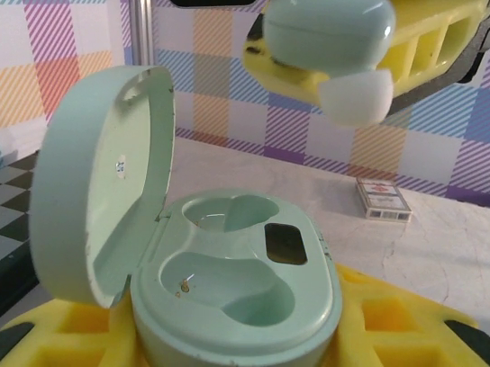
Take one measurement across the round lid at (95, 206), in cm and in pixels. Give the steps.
True span ≈ 4.0 cm
Edge pixels: (78, 302), (122, 66)
Span in the image = √((122 − 78)² + (302 − 66)²) = 240 px
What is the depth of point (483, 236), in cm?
46.6
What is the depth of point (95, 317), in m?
0.067
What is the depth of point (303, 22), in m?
0.056
